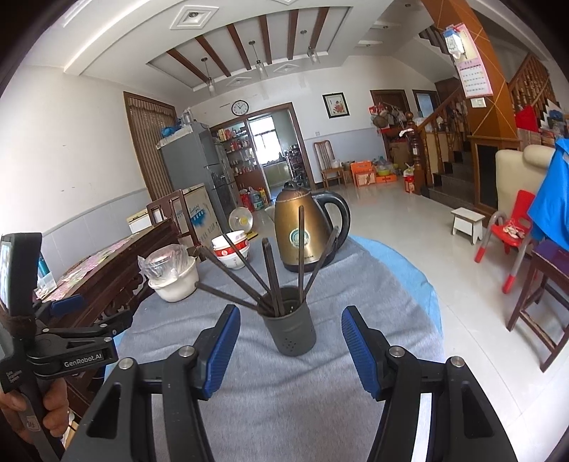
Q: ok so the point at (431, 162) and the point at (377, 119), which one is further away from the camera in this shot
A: the point at (377, 119)
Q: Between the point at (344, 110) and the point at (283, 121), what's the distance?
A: around 1.39 m
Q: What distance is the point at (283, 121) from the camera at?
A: around 4.23 m
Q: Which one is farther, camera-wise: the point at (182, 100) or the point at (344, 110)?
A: the point at (344, 110)
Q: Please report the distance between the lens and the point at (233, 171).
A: around 4.39 m
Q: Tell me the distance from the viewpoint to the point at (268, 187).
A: around 4.71 m
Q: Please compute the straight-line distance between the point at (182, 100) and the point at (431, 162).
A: around 4.54 m
